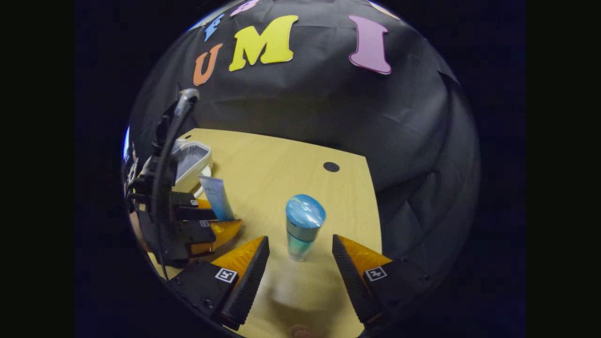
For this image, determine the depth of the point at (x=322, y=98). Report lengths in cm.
around 47.1 centimeters
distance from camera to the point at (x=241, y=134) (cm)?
around 62.8 centimeters
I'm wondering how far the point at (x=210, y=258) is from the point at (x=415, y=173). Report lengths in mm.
around 844 millimeters
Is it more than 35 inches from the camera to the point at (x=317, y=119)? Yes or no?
no
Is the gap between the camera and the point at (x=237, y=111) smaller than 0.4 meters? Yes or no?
no
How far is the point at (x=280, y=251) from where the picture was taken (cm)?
around 24.0 centimeters
